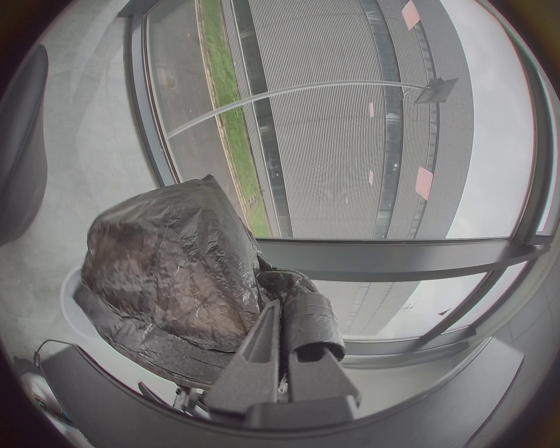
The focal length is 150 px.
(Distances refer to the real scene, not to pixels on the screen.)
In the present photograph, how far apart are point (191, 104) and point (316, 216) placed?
0.682m

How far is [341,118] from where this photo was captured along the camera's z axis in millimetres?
499

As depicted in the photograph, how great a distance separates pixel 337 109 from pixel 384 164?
301 millimetres

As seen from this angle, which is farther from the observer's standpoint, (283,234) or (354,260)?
(283,234)

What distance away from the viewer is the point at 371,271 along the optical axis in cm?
46.4

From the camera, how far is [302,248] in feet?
2.057

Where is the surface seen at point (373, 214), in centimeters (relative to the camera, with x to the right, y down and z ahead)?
(45.2, -4.9, 65.4)

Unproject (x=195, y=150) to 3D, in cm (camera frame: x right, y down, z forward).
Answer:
(-34.6, -30.3, 53.3)

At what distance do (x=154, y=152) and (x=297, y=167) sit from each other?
2.129 feet

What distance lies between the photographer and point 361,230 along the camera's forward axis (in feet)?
2.060

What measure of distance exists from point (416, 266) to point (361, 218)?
0.321 metres

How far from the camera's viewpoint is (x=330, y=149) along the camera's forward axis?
566 millimetres

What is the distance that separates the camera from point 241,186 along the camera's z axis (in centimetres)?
73.8

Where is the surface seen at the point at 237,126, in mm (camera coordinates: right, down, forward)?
(-195, -457, 613)

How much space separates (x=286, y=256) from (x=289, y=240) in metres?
0.089

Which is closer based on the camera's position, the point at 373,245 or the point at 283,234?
the point at 373,245

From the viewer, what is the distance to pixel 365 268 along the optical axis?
18.99 inches

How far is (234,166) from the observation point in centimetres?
70.7

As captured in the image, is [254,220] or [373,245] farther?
[254,220]

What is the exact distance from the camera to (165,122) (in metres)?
0.475

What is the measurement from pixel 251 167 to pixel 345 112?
0.481m
